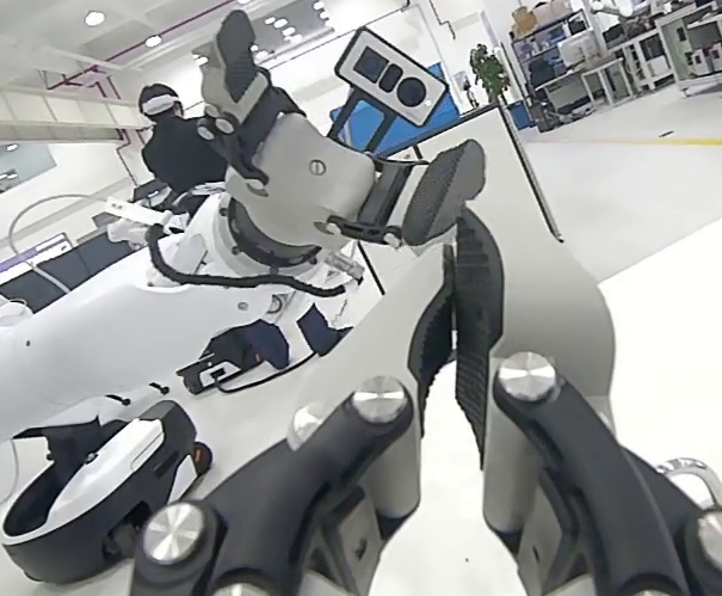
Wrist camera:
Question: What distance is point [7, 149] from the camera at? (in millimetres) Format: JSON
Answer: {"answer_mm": 5987}

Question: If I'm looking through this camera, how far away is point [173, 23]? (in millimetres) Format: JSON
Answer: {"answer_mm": 6274}

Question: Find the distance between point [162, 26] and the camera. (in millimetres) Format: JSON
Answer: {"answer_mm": 6261}

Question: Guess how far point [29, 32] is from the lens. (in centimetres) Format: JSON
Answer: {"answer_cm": 538.9}

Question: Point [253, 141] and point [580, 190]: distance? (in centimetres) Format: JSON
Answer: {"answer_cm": 400.9}

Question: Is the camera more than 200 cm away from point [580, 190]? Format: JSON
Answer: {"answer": true}

